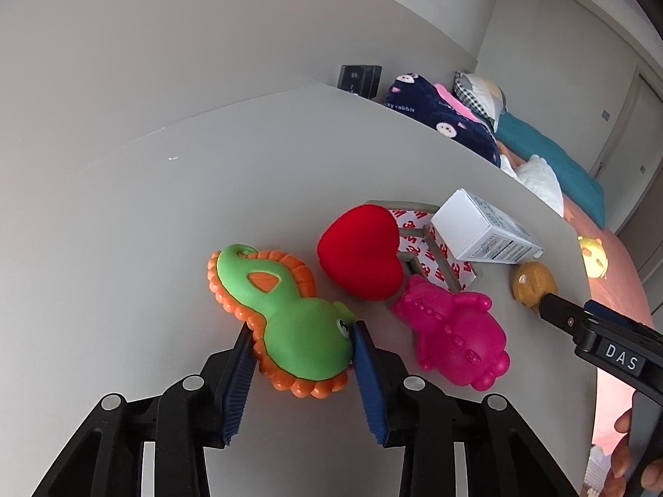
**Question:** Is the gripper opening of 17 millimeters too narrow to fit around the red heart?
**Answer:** Yes.

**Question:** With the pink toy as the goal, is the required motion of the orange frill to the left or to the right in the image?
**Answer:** Right.

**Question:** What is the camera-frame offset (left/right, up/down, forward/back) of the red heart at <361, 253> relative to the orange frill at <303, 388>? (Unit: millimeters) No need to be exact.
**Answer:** Right: 27 millimeters / up: 51 millimeters / forward: 35 millimeters.

